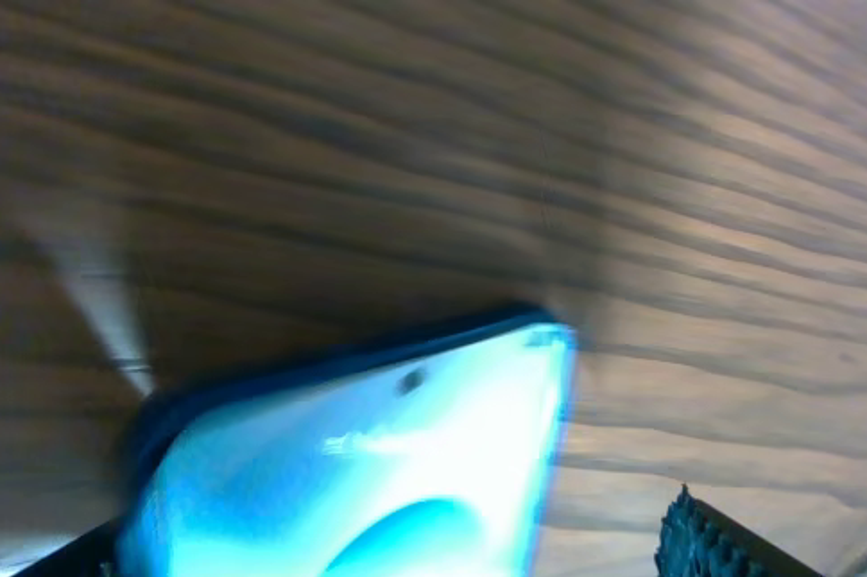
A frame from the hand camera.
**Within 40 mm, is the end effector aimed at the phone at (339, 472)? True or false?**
true

